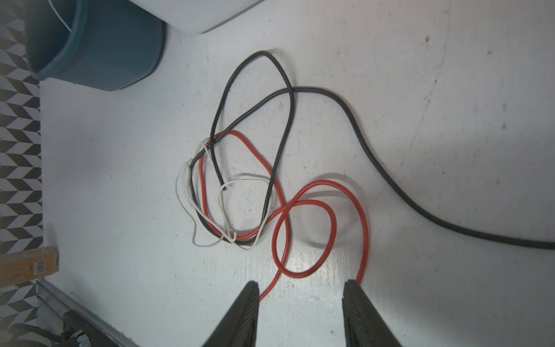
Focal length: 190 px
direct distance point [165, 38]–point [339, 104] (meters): 0.228
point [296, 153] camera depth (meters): 0.146
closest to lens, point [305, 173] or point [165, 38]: point [305, 173]
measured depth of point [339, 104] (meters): 0.128
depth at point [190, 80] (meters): 0.205
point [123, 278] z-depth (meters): 0.274
